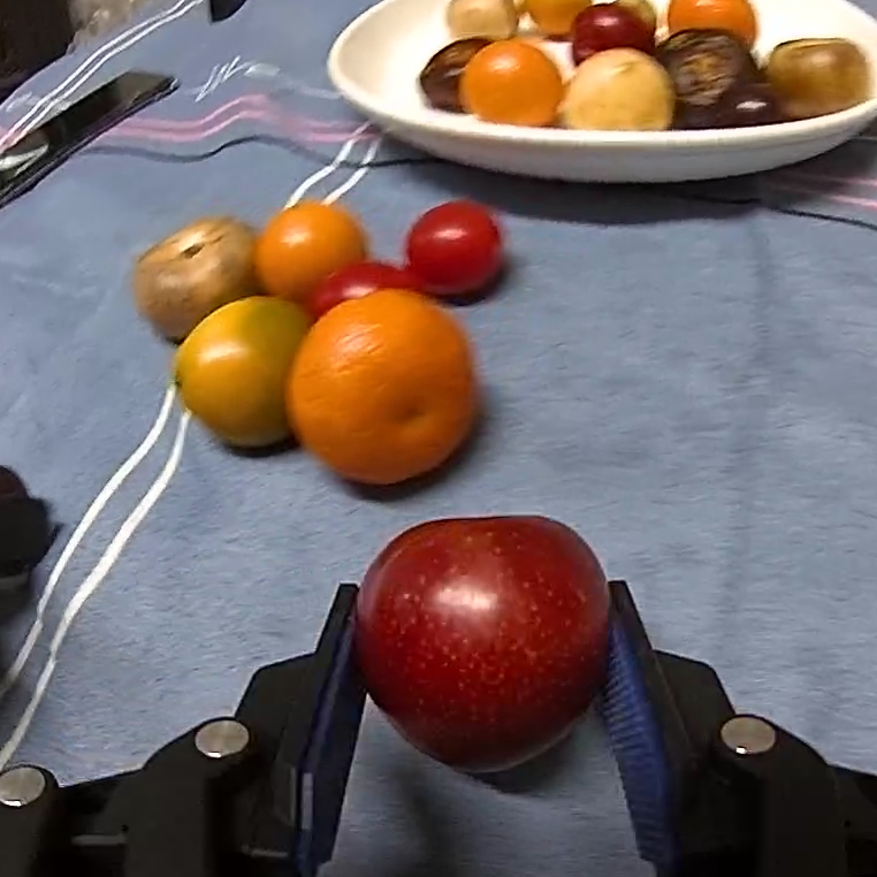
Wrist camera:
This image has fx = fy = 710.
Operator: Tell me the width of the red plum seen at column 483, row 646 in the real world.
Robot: approx. 3.8 cm
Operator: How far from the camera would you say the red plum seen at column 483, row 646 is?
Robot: approx. 9.2 cm
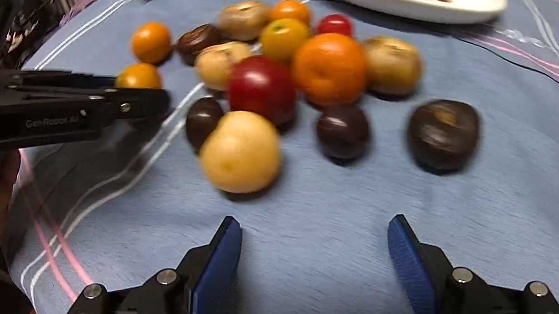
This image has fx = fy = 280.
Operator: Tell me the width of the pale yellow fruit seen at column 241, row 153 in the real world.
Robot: approx. 3.7 cm
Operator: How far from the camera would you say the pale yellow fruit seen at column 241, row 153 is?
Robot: approx. 11.7 cm
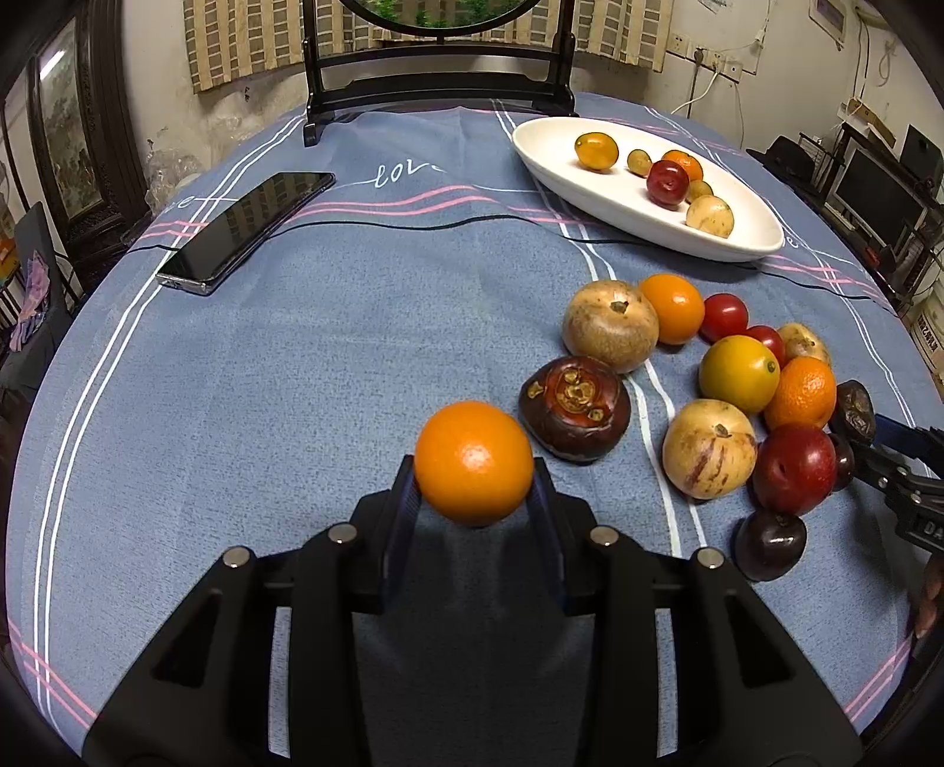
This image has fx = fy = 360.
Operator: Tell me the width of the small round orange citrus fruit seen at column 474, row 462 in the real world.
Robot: approx. 3.6 cm
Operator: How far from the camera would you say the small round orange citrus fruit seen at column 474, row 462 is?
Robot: approx. 9.6 cm
